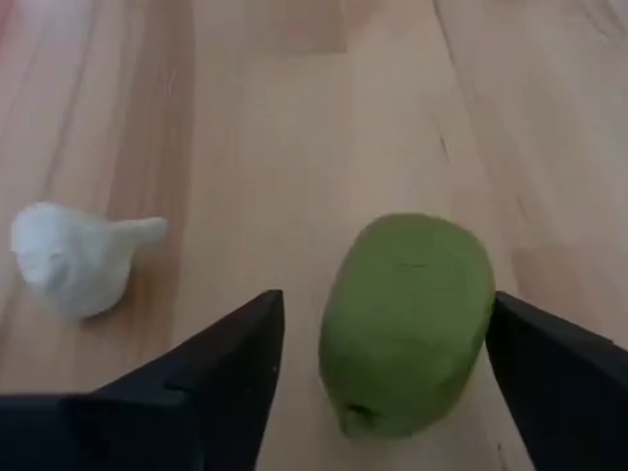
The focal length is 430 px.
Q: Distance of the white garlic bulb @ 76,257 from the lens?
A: 11.7 centimeters.
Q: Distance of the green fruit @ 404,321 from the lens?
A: 8.6 centimeters.
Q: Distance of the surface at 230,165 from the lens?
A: 16.2 centimeters.
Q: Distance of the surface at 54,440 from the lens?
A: 3.8 centimeters.
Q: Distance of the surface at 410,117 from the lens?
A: 17.0 centimeters.
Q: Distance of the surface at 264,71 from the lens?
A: 18.7 centimeters.
